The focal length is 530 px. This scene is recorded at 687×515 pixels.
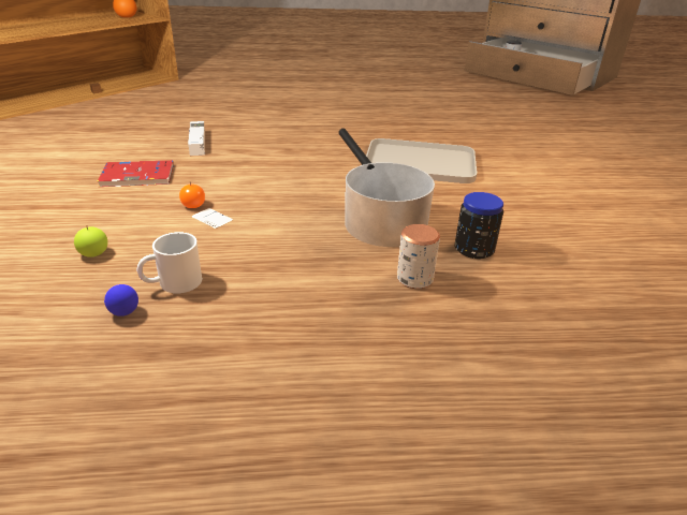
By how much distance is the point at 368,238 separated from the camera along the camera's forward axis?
1185 mm

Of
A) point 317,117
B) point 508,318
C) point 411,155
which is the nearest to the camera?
point 508,318

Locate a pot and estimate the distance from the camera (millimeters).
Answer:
(386, 186), 1314 millimeters

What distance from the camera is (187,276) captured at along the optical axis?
3.319 ft

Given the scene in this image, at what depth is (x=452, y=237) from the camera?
1226 millimetres

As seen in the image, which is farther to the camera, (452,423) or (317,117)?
(317,117)

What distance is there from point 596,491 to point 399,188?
796 mm

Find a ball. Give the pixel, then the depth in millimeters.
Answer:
[121,299], 931 millimeters

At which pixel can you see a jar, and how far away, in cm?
[479,224], 110.3 cm

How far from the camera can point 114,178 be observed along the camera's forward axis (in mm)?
1388

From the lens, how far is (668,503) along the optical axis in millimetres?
691

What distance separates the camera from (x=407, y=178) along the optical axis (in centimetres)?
128.8

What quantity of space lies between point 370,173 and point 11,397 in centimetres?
85.1

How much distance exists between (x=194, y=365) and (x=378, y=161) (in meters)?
0.90

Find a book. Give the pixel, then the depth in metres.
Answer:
(136, 173), 1.419 metres

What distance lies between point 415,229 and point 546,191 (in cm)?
58.6

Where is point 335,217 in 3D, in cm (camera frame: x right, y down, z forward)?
(-1.9, -9.7, 128.8)

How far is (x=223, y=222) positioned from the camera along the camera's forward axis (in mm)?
1249

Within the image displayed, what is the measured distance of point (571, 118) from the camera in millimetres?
1946

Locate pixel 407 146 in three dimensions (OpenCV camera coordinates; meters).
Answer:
(0.199, -0.346, 1.668)

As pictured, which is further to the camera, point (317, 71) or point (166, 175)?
point (317, 71)
